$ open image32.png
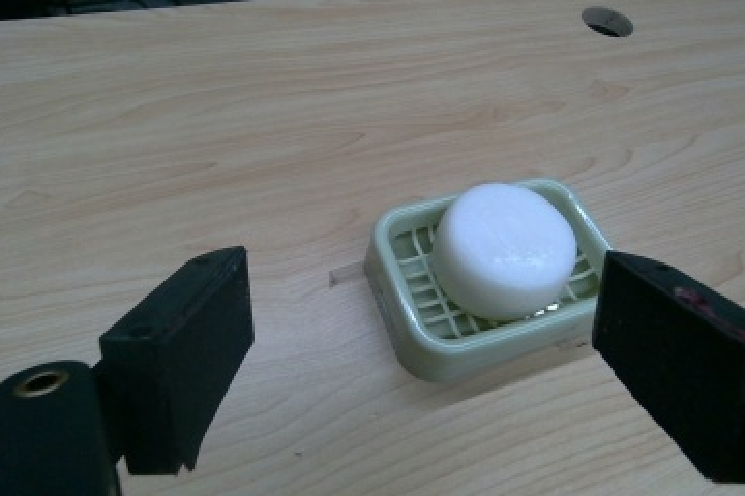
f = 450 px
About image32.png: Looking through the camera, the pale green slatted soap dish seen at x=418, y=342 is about 19.9cm away.
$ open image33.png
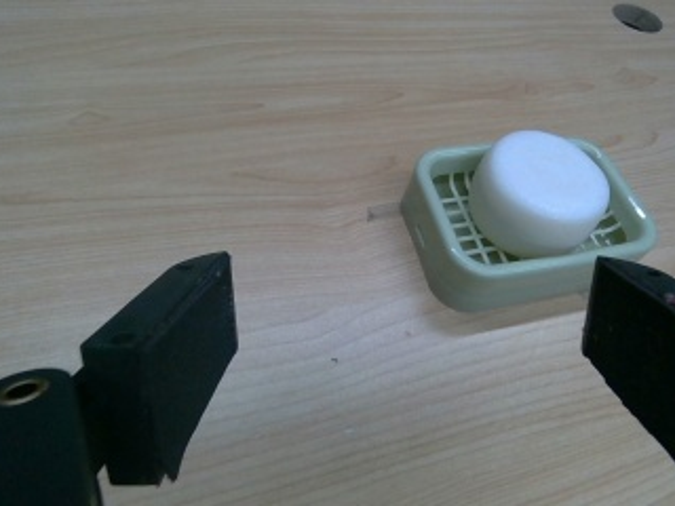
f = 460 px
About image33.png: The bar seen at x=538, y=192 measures 6.2cm across.
